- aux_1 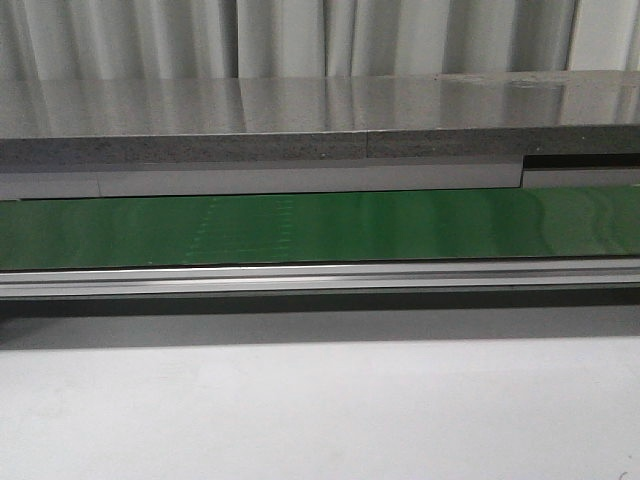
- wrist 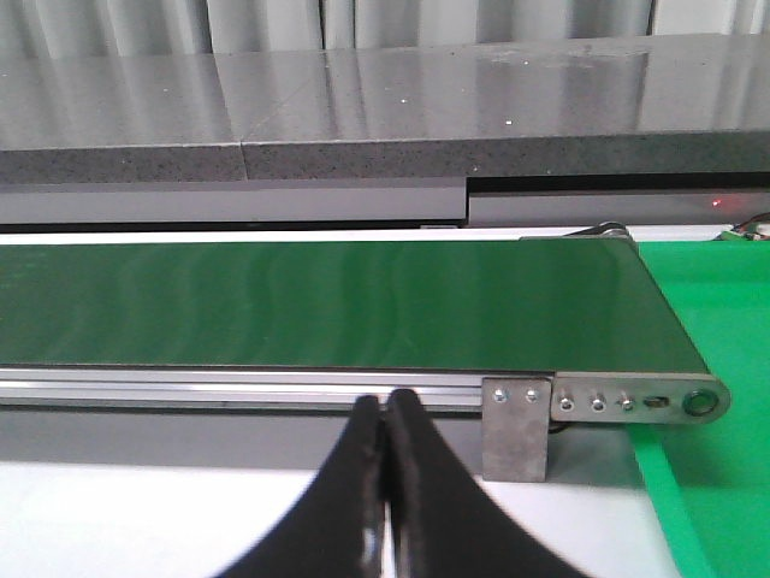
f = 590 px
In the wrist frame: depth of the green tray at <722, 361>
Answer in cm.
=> About 40.1 cm.
